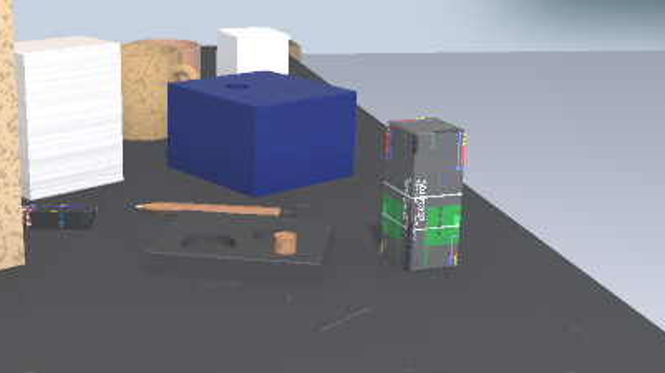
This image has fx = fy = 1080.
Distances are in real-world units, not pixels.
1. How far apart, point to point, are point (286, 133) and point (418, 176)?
7 in
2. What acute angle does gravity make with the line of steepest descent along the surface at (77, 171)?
0°
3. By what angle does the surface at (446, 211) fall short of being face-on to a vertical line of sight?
90°
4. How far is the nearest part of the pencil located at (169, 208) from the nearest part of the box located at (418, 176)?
3 in
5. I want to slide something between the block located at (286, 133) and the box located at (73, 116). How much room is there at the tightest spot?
2 in
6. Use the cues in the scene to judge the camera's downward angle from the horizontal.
16°
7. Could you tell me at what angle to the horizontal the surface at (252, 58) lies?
90°
